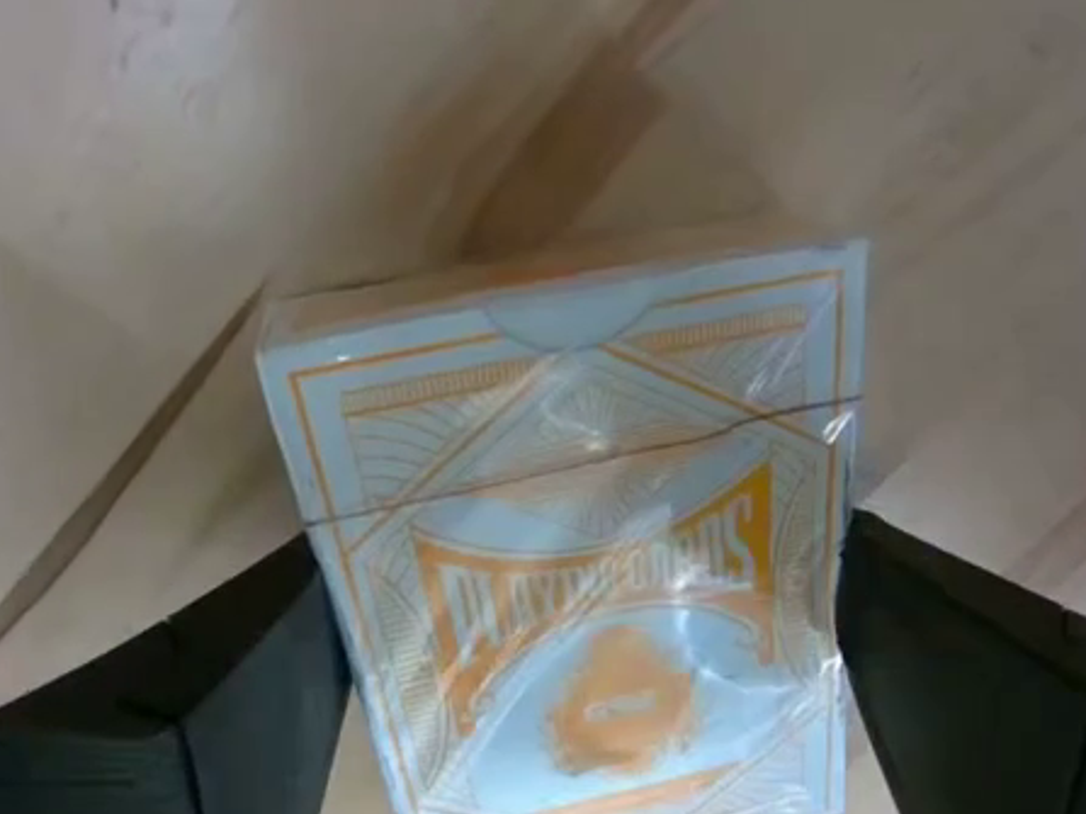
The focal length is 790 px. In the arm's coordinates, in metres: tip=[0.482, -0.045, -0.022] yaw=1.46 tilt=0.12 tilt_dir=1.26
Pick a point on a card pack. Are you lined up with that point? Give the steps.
Card pack: pixel (572, 540)
Going straight down, the gripper lands at: (602, 556)
Gap right in the image ≈ -0.009 m
Gap up in the image ≈ 0.018 m
Image right, in the arm's axes = (cos(yaw), sin(yaw)) = (cos(1.46), sin(1.46)) = (0.111, 0.994)
Image up, in the arm's axes = (-sin(yaw), cos(yaw)) = (-0.994, 0.111)
Move = gap right × image right + gap up × image up = -0.009 × (0.111, 0.994) + 0.018 × (-0.994, 0.111) = (-0.019, -0.007) m
New position = tip + move = (0.482, -0.045) + (-0.019, -0.007) = (0.463, -0.052) m
Length of the move = √((-0.019)² + (-0.007)²) = 0.02025 m
Lined up (within 0.02 m)? 0.02025 ≥ 0.02, so no
